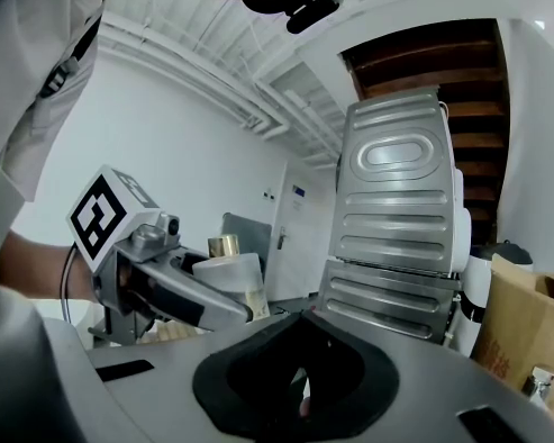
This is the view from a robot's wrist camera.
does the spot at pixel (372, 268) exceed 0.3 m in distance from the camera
Yep.

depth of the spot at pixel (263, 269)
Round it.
The spot at pixel (263, 269) is at a depth of 2.0 m.

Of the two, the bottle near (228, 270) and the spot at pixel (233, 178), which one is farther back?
Between the bottle near (228, 270) and the spot at pixel (233, 178), the one lying at greater depth is the spot at pixel (233, 178).

